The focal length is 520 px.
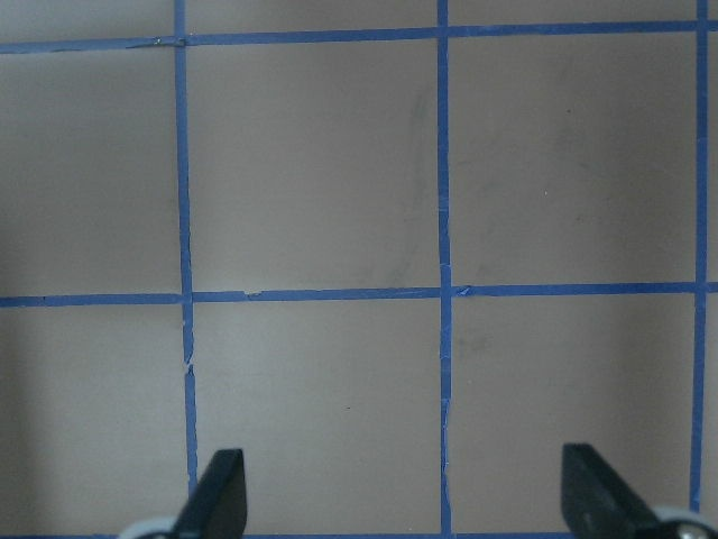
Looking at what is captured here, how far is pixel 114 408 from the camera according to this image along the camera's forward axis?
0.50 metres

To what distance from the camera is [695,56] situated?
46.8 centimetres

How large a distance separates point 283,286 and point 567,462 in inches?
14.68

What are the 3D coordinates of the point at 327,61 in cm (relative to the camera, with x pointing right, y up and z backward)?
(-3.1, 19.2, -47.6)

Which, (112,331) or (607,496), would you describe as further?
(112,331)

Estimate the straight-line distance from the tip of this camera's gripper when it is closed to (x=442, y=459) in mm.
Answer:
362

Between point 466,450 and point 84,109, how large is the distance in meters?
0.48

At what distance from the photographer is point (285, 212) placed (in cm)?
48.5

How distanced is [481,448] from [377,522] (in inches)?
4.85

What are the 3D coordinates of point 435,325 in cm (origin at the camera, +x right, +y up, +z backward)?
(7.1, -5.0, -48.8)

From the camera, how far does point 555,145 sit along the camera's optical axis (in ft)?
1.56

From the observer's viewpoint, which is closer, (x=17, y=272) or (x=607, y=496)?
(x=607, y=496)

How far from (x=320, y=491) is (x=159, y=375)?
0.620 feet

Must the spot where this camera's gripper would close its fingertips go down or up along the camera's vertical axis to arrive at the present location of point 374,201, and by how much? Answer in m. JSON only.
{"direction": "up", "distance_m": 0.122}

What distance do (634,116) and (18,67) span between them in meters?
0.57

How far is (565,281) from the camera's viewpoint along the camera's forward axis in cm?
48.3

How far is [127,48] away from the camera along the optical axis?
1.572ft

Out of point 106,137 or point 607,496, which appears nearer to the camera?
point 607,496

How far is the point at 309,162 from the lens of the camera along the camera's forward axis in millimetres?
482

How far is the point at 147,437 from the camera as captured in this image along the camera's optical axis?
1.638 ft

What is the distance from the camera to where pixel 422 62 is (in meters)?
0.47

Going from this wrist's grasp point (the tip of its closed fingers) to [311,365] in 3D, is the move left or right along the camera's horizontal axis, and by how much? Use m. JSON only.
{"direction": "left", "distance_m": 0.059}

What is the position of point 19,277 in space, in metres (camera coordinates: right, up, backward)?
(-0.324, -0.006, -0.493)

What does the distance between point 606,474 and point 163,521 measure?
493mm

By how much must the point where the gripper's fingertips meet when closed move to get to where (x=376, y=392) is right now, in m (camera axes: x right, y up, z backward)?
(0.003, -0.057, -0.332)
